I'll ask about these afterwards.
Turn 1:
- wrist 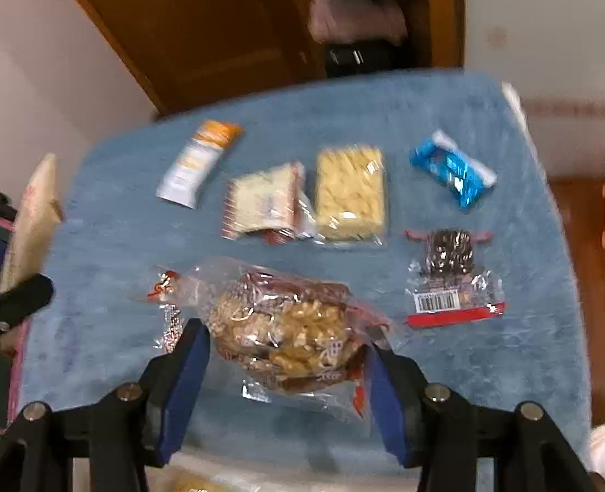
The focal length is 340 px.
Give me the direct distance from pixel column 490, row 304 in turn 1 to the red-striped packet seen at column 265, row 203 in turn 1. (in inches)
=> 8.9
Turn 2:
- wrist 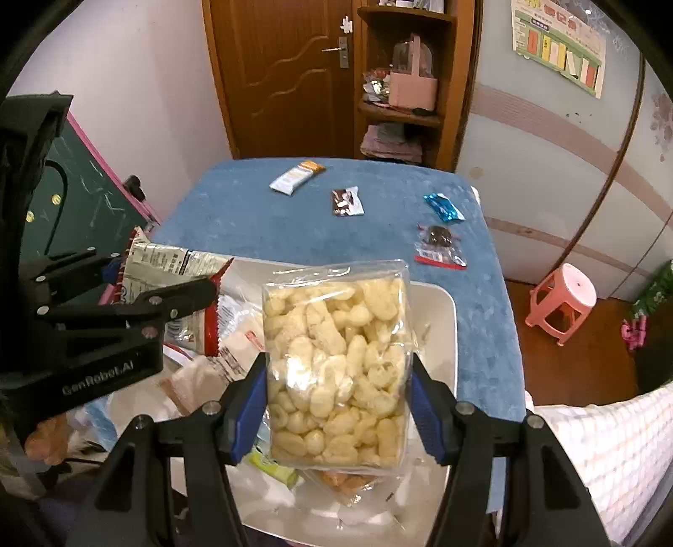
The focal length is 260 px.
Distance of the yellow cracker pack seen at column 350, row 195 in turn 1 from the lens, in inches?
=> 11.7
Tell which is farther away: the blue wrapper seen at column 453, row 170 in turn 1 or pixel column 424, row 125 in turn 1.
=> pixel column 424, row 125 in turn 1
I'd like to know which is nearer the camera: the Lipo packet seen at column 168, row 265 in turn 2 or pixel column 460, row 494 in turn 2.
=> pixel column 460, row 494 in turn 2
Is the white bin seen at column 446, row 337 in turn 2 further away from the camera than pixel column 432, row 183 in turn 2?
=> No
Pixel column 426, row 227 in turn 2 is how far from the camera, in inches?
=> 16.4
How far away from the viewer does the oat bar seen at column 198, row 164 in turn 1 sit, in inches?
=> 14.9
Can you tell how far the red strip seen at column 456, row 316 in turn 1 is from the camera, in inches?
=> 10.0
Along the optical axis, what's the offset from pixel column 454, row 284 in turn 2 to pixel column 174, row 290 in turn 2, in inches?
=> -9.0
